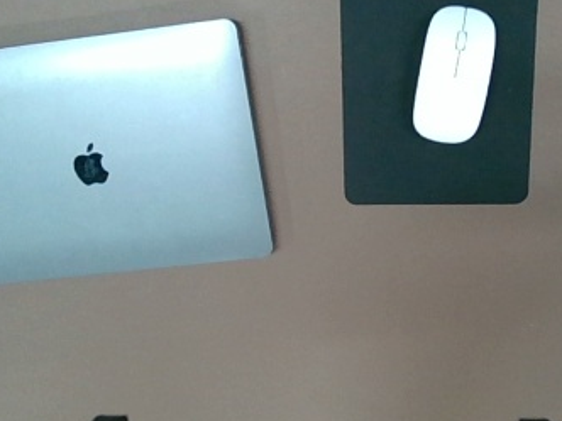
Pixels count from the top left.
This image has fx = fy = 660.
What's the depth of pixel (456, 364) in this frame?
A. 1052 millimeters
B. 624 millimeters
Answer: B.
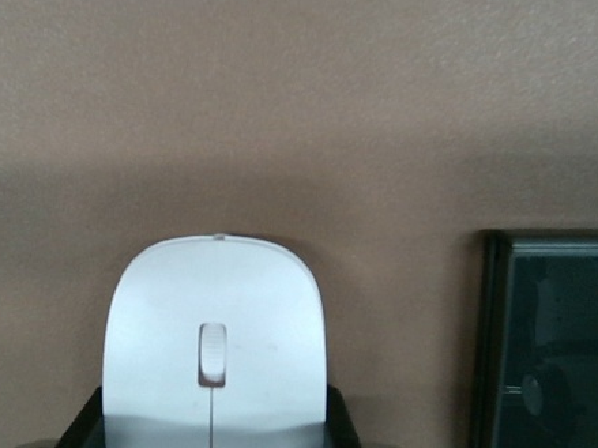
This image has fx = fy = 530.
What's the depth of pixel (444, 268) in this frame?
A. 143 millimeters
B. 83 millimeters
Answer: A.
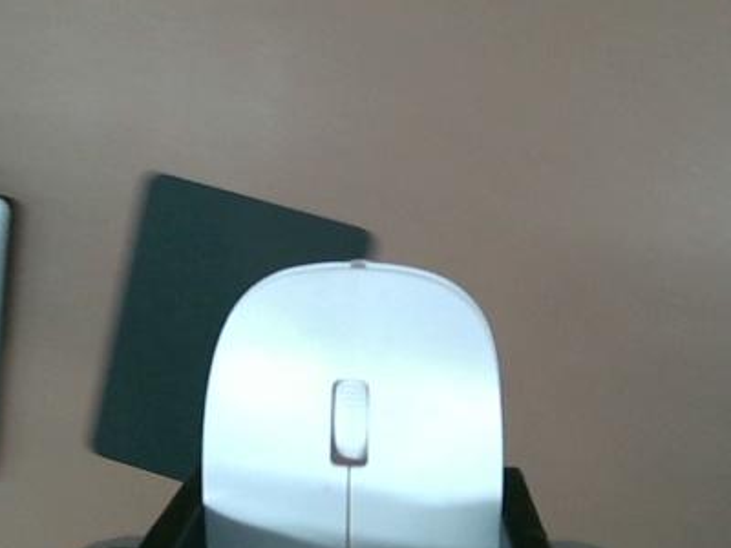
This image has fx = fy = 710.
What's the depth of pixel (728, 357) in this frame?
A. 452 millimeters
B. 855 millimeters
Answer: A.
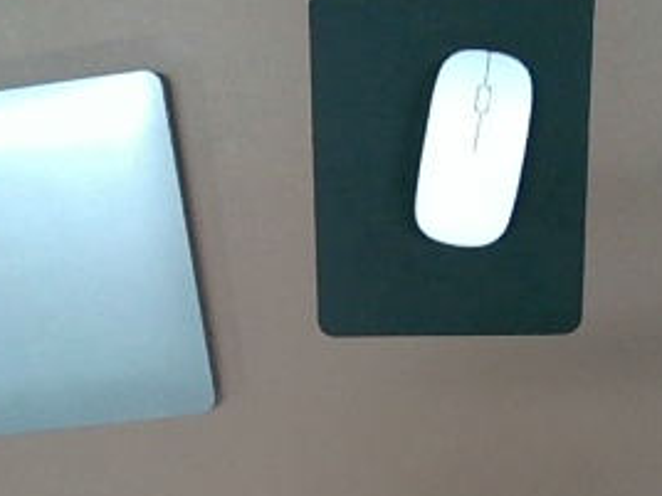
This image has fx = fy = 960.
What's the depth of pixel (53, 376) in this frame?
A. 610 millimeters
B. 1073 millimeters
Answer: A.
